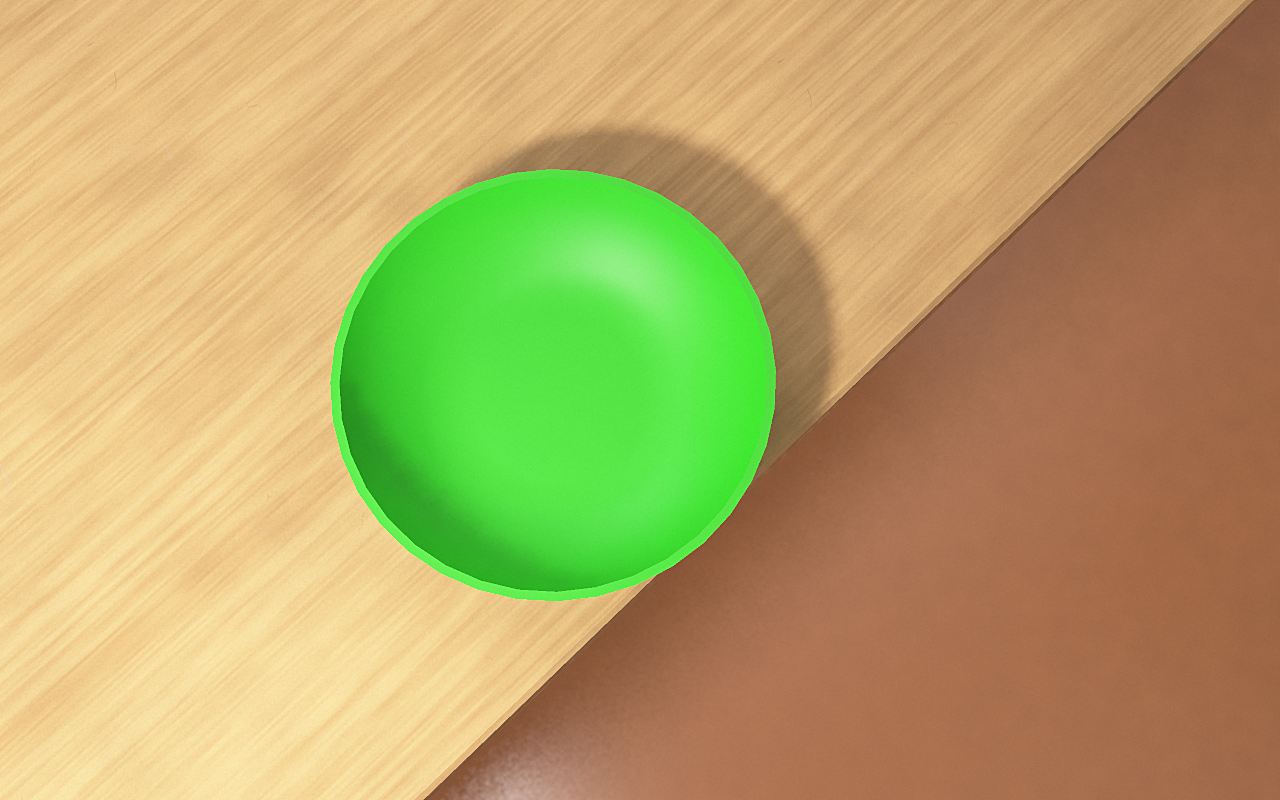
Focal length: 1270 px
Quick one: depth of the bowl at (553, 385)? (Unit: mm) around 445 mm
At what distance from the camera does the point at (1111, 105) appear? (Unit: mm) around 476 mm
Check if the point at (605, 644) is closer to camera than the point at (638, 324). no
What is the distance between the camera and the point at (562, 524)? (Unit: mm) around 431 mm
